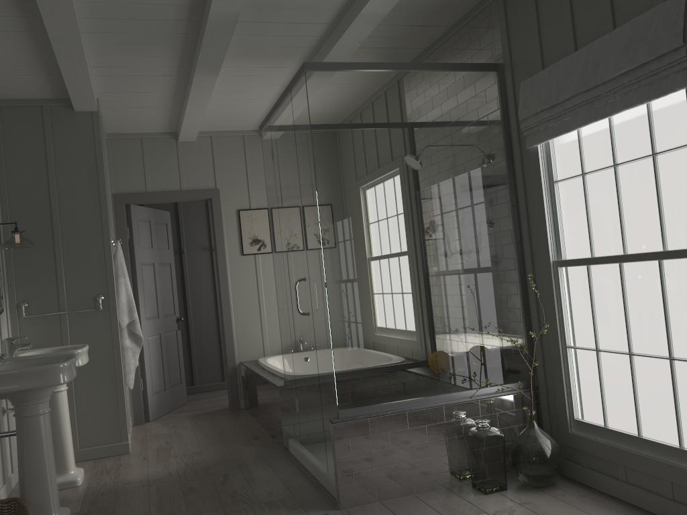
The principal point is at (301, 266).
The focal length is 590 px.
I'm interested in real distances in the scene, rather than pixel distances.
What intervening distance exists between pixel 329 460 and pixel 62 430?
1824mm

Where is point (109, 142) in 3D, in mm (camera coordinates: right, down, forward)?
(-1839, -1186, 5653)

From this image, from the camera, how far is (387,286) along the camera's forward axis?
3.24m

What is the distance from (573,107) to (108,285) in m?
3.45

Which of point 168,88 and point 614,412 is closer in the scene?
point 614,412

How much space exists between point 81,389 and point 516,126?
3.58 m

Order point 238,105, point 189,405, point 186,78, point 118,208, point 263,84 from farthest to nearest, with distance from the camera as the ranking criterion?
point 189,405 → point 118,208 → point 238,105 → point 263,84 → point 186,78

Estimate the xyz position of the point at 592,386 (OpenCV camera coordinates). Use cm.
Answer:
(147, 61, 301)

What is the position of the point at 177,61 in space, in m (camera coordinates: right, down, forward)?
(-0.85, -1.41, 4.07)

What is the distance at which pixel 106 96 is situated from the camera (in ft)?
15.2

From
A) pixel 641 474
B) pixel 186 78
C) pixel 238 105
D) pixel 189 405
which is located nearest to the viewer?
pixel 641 474

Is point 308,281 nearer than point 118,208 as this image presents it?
Yes

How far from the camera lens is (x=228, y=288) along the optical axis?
19.3 ft

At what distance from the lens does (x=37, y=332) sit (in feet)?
14.7

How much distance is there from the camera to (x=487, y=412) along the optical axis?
130 inches

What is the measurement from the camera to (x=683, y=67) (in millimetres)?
2302

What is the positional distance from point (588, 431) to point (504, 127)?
1.74 metres

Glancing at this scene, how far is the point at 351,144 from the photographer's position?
322 cm

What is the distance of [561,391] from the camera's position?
3.20 meters

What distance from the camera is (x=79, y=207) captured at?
4596mm

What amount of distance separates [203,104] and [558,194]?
9.25 ft

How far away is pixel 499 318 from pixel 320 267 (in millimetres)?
1094

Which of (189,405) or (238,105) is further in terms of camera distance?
(189,405)
